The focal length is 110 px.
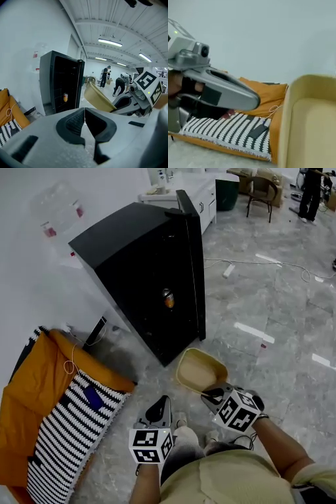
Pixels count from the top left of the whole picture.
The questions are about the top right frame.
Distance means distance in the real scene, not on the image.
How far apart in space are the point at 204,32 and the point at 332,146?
5.460 feet

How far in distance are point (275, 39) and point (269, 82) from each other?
0.442 m

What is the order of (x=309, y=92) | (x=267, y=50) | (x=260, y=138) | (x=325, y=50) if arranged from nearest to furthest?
1. (x=309, y=92)
2. (x=260, y=138)
3. (x=325, y=50)
4. (x=267, y=50)

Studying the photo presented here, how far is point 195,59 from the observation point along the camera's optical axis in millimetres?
160

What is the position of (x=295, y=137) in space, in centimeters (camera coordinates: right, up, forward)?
(5.5, -6.8, 11.8)

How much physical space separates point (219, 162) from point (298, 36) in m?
1.451

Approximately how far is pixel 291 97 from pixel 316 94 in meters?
0.044

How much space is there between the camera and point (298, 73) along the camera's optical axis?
1058 mm

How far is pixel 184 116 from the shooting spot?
151 millimetres

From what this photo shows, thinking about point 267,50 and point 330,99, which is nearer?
point 330,99

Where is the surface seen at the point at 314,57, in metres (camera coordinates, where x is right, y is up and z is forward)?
(0.570, 0.281, 0.949)

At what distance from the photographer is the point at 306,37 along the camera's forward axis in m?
0.933

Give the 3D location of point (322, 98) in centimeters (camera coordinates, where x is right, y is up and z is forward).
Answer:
(10.3, -1.7, 13.8)

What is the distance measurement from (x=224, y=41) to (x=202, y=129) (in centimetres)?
97.5

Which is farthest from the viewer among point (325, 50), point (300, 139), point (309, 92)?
point (325, 50)

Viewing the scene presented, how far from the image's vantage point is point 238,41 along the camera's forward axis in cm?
124.5

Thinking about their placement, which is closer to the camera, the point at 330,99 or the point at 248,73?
the point at 330,99

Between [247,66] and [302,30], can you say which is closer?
[302,30]

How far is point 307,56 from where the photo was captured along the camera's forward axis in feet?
3.199

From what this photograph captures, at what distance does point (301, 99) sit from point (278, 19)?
1.086 meters

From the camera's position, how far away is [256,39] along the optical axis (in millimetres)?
1155

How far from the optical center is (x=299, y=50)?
996 millimetres

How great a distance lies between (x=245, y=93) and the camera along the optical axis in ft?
0.471
